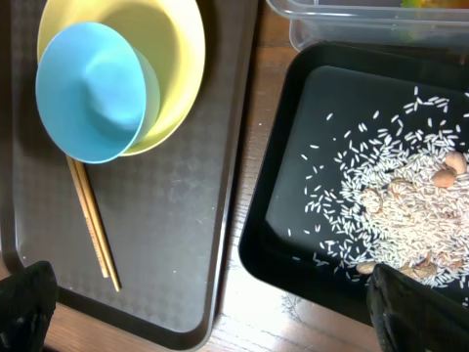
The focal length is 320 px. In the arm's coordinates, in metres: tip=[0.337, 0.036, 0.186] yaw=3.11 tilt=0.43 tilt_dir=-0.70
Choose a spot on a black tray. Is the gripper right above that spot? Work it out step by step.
Black tray: pixel (162, 189)
Where the gripper would land: (285, 180)
Error right in the picture ≈ -0.122 m
Error up in the picture ≈ -0.018 m
Picture right, in the arm's axes = (cos(yaw), sin(yaw)) = (cos(3.11), sin(3.11)) = (-1.000, 0.032)
Picture up, in the arm's axes = (-sin(yaw), cos(yaw)) = (-0.032, -1.000)
Move = error right × picture right + error up × picture up = -0.122 × (-1.000, 0.032) + (-0.018) × (-0.032, -1.000) = (0.123, 0.014) m
Goal = tip + move = (0.337, 0.036) + (0.123, 0.014) = (0.460, 0.050) m
Length of the move = √(0.123² + 0.014²) = 0.124 m
Lined up (within 0.02 m)? 0.124 ≥ 0.02, so no
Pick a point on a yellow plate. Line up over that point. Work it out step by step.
Yellow plate: pixel (157, 23)
Where the gripper would land: (285, 180)
Error right in the picture ≈ -0.119 m
Error up in the picture ≈ 0.138 m
Picture right, in the arm's axes = (cos(yaw), sin(yaw)) = (cos(3.11), sin(3.11)) = (-1.000, 0.032)
Picture up, in the arm's axes = (-sin(yaw), cos(yaw)) = (-0.032, -1.000)
Move = error right × picture right + error up × picture up = -0.119 × (-1.000, 0.032) + 0.138 × (-0.032, -1.000) = (0.115, -0.142) m
Goal = tip + move = (0.337, 0.036) + (0.115, -0.142) = (0.452, -0.106) m
Length of the move = √(0.115² + (-0.142)²) = 0.183 m
Lined up already (within 0.02 m)? 0.183 ≥ 0.02, so no
